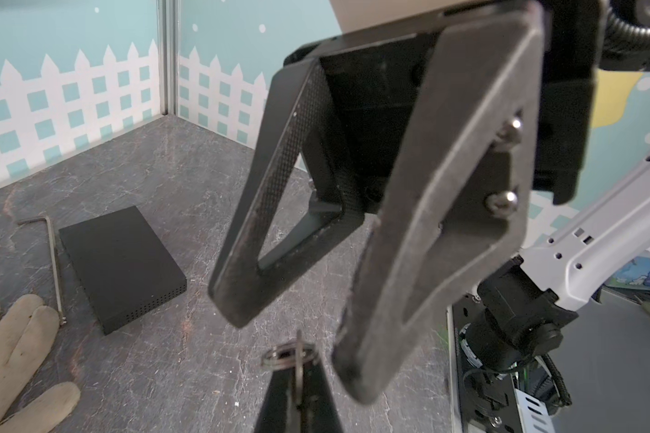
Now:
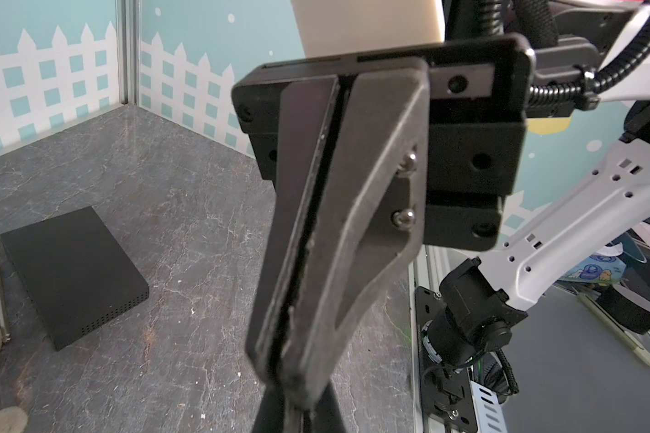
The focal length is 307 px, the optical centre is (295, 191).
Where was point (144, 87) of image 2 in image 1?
[182, 98]
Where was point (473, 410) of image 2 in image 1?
[518, 420]
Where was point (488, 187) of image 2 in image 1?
moved
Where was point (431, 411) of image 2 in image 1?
[471, 417]
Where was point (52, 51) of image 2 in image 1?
[103, 68]
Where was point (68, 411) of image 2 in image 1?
[115, 390]
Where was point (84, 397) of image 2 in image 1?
[129, 378]
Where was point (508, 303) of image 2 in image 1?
[558, 303]
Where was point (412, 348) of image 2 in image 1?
[449, 351]
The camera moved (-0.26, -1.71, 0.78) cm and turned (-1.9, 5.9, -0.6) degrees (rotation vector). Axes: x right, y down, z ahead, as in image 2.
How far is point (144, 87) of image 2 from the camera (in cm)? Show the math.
Same point in image 1: (182, 98)
Lens distortion: small
Without the rotation = (182, 98) rotated by (1.9, -5.9, 0.6) degrees = (144, 81)
Disparity in y = 81 - 87 = -6 px, too small to triangulate
Depth ~ 75.7 cm
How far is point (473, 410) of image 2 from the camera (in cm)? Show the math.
Same point in image 1: (518, 420)
Lens distortion: small, but non-square pixels can throw off triangulation
Depth ~ 39.2 cm
